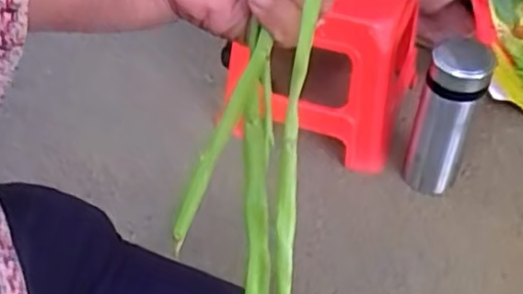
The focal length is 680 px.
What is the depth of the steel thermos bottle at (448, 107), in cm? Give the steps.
Edges: (469, 36), (424, 195)
Real size ≈ 24.1 cm
Size in pixels = sqrt((469 - 424)^2 + (195 - 36)^2) = 165 px
Distance = focal length * real size / size in pixels = 680 * 24.1 / 165 = 99.3 cm
